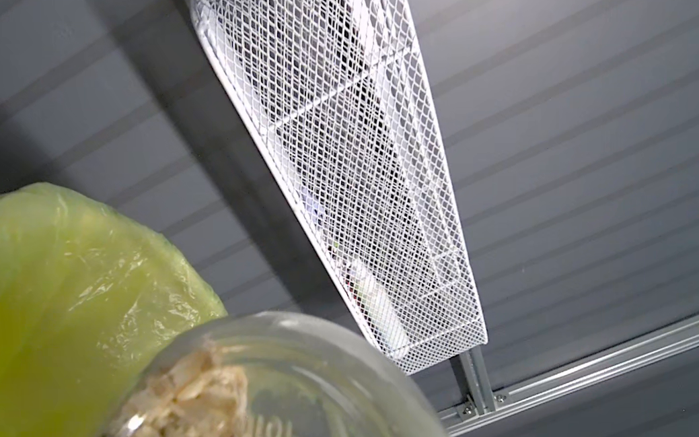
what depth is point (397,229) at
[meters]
Its depth is about 0.48 meters.

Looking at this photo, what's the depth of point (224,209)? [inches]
Around 18 inches.

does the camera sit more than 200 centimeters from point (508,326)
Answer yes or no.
No

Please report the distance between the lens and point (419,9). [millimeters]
Maybe 392 millimeters.

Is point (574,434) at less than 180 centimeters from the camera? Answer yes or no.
Yes

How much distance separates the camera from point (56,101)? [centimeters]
35 centimeters.

